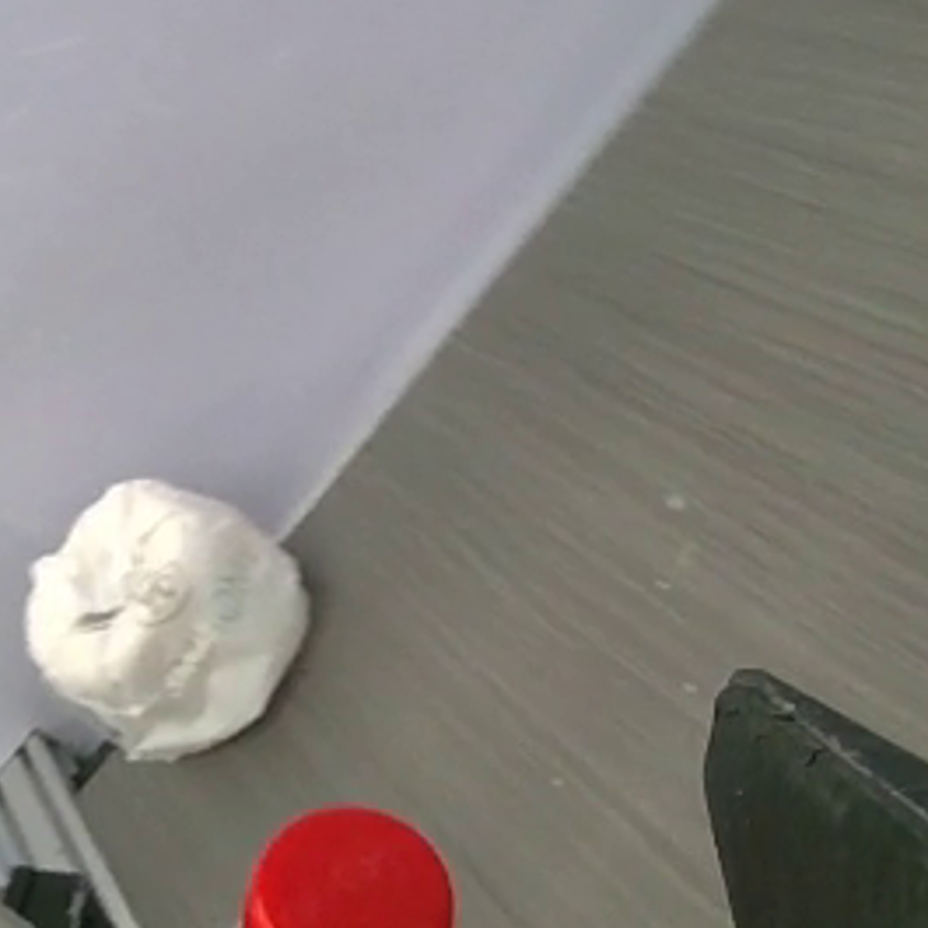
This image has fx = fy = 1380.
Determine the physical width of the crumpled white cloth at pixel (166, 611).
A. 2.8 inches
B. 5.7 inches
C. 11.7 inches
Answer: B
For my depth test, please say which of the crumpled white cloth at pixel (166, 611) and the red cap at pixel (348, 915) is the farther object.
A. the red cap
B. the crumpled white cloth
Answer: B
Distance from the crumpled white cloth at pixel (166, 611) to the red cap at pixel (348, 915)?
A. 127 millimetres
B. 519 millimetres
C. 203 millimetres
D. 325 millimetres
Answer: B
